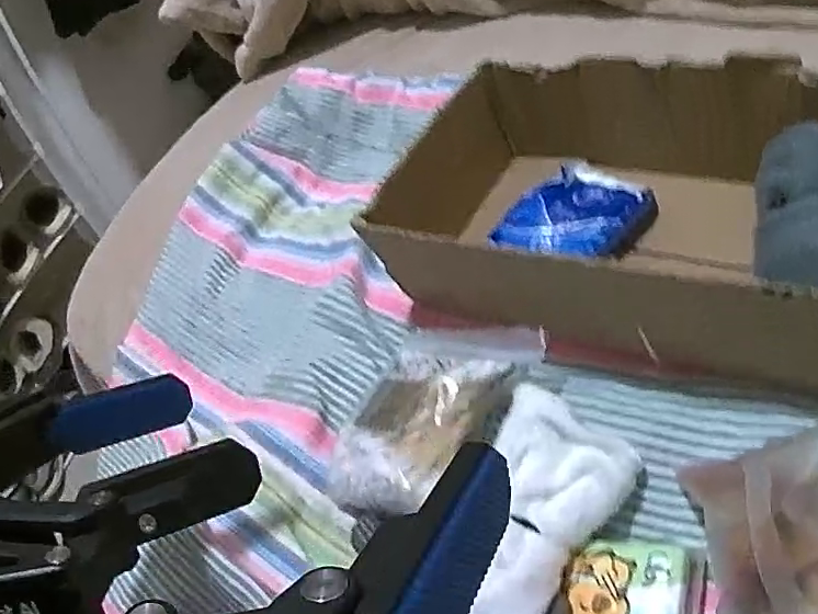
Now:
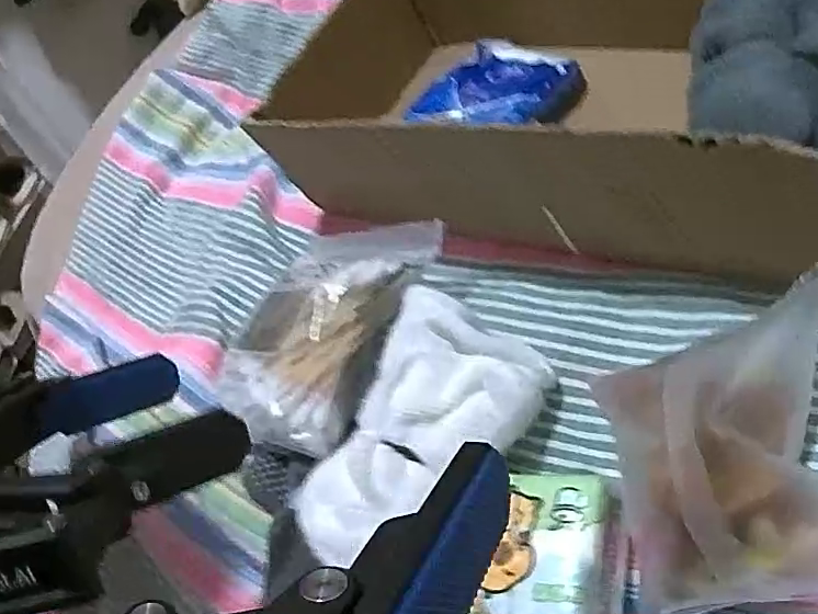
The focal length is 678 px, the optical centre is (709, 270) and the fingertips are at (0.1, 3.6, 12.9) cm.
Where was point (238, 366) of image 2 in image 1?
[357, 441]
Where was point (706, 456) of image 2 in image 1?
[780, 532]
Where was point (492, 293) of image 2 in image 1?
[586, 391]
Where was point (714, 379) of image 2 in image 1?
[785, 473]
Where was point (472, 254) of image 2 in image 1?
[565, 356]
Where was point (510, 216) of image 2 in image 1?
[601, 328]
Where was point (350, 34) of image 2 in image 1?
[442, 146]
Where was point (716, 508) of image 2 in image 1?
[784, 568]
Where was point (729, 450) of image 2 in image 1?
[795, 527]
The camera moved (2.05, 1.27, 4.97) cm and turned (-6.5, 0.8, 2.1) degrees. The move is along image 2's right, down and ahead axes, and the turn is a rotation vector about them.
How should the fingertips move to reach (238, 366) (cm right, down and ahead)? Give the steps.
In image 1: (357, 441)
Lens distortion: too large to triangulate
Depth by eye ≈ 18.8 cm
Right of the camera ≈ -16.0 cm
Down from the camera ≈ 3.3 cm
Offset = (right, down, depth) - fingertips = (-16.0, 3.3, 18.8) - (0.1, 3.6, 12.9) = (-16.1, -0.3, 5.9) cm
Is that point where the fingertips would close? no
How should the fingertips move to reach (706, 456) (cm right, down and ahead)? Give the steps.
In image 1: (780, 532)
Lens distortion: small
Without the rotation = (780, 532) rotated by (6.5, -0.8, -2.1) degrees = (776, 444)
Shift in x = 776 - 706 = 70 px
Pixels from centre = 776 - 709 = 67 px
Depth = (focal length * move right - pixels from centre * move ahead) / shift = (678 * 2.05 - 67 * 4.97) / 70 = (1389.9 - 332.99) / 70 = 1056.91 / 70 = 15.1 cm
Right of the camera ≈ -0.1 cm
Down from the camera ≈ 4.3 cm
Offset = (right, down, depth) - fingertips = (-0.1, 4.3, 15.1) - (0.1, 3.6, 12.9) = (-0.2, 0.7, 2.2) cm
Is that point where the fingertips would close? no
